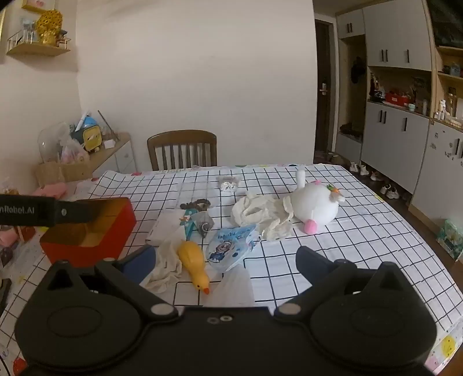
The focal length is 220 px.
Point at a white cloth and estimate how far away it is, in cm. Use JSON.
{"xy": [272, 214], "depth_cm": 45.7}
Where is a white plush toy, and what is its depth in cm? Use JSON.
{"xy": [315, 201], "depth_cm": 40.8}
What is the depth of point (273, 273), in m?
0.335
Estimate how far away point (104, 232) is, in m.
0.469
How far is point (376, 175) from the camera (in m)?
2.206
